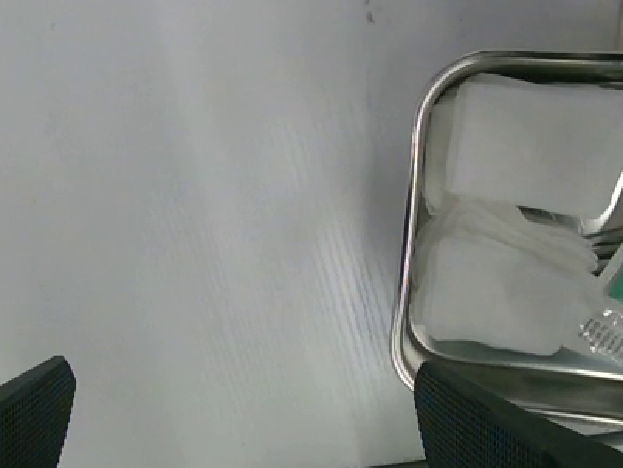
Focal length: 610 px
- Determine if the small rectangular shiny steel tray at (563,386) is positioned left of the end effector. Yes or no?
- No.
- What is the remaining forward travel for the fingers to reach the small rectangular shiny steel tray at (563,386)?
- 2.9 in.
